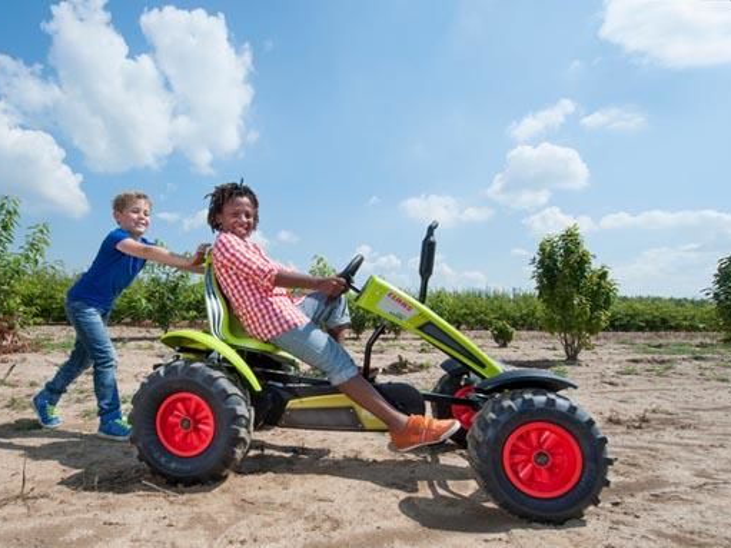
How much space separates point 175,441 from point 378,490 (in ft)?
3.91

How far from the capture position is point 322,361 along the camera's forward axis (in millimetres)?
3432

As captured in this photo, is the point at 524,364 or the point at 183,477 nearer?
the point at 183,477

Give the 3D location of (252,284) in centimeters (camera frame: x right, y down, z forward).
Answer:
(-68, 6, 356)

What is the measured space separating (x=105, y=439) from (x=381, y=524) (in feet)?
8.35

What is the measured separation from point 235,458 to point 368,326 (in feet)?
43.9

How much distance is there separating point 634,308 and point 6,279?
19484mm

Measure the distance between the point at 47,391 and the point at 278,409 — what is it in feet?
7.64

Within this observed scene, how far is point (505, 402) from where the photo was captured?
9.87 ft

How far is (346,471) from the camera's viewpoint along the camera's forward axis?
3.67 m

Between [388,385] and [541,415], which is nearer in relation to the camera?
[541,415]

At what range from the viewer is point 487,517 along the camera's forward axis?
2.94 meters

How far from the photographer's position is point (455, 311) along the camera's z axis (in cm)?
1969

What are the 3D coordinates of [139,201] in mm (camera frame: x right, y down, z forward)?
(-1751, -564, 4596)

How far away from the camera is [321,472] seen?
3.63 meters

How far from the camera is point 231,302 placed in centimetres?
370

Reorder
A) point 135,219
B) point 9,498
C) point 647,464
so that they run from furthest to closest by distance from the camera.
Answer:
point 135,219 → point 647,464 → point 9,498

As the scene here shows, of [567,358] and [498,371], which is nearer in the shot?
[498,371]

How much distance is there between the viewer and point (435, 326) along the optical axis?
3.45 meters

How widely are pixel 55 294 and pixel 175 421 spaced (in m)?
16.2

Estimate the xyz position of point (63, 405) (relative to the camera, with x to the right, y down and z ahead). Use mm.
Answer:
(-2895, 1263, 5694)

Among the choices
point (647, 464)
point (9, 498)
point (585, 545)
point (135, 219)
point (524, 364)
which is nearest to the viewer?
point (585, 545)

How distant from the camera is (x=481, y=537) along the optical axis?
2.68 metres
